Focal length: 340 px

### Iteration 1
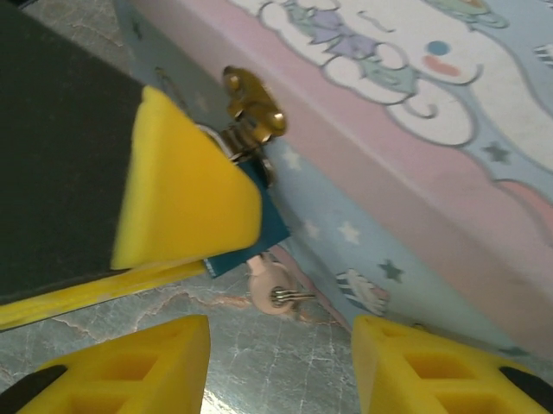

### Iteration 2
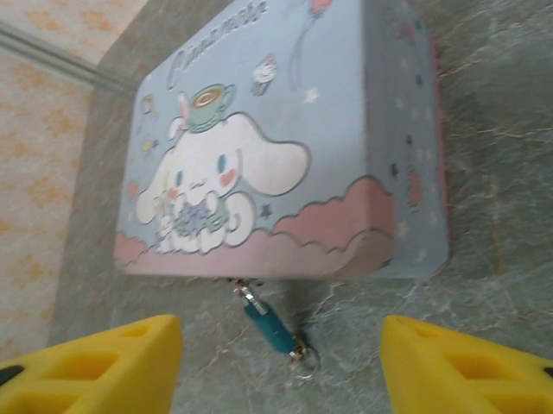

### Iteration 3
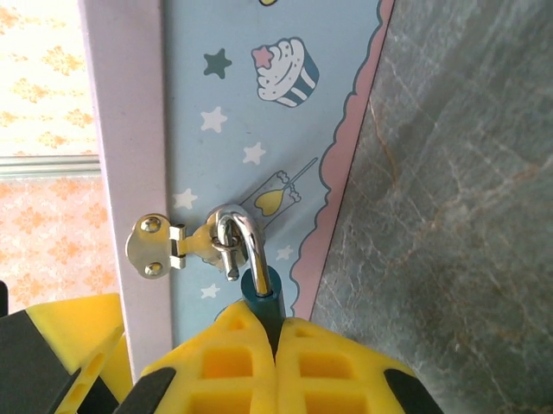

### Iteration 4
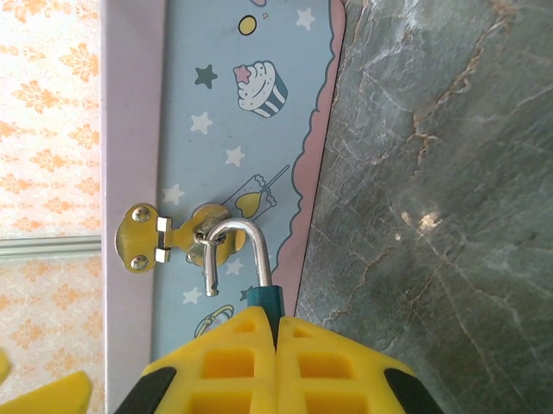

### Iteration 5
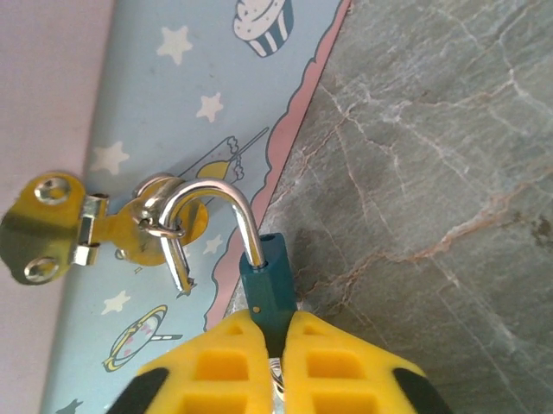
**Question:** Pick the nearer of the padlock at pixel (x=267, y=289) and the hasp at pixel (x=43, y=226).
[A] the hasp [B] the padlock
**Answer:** [A]

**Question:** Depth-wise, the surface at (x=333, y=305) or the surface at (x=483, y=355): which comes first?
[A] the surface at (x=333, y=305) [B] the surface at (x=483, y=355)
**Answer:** [B]

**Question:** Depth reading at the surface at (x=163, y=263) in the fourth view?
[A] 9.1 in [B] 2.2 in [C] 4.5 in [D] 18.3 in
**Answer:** [C]

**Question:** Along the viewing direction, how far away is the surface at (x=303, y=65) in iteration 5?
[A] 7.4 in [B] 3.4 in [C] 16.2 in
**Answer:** [B]

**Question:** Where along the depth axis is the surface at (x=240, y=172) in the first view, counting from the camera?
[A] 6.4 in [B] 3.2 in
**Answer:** [B]

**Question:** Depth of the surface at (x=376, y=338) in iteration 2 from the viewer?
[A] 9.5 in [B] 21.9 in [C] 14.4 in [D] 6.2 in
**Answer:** [D]

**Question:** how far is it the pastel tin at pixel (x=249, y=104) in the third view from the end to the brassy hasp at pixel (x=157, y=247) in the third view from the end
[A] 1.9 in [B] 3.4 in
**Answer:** [A]

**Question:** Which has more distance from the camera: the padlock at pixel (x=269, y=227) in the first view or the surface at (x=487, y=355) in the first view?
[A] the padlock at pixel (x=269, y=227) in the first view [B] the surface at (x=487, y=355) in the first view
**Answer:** [A]

